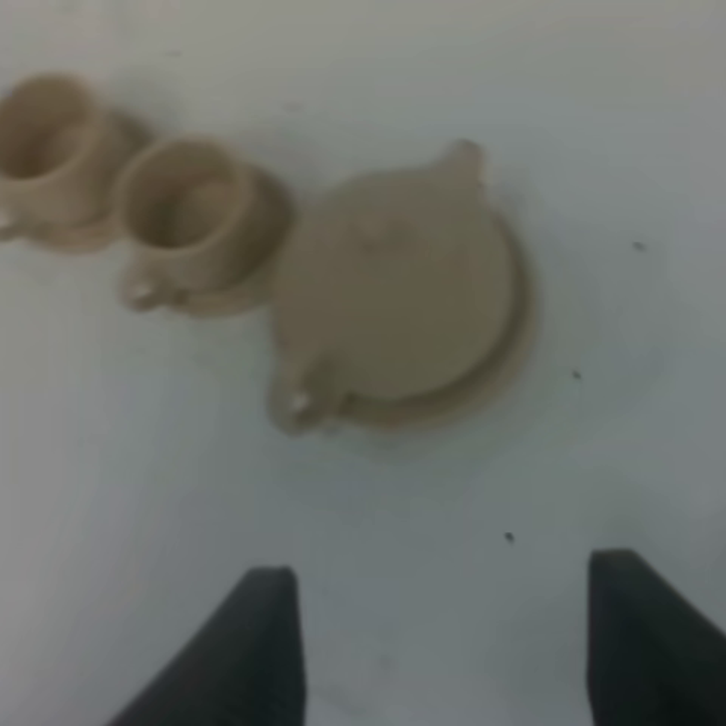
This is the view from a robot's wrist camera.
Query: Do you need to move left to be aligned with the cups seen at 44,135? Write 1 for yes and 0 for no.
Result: 1
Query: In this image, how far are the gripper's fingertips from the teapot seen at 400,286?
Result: The distance from the fingertips to the teapot seen at 400,286 is 209 millimetres.
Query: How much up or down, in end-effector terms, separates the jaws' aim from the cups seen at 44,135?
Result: In the gripper frame, the vertical correction needed to align with the cups seen at 44,135 is 9 millimetres up.
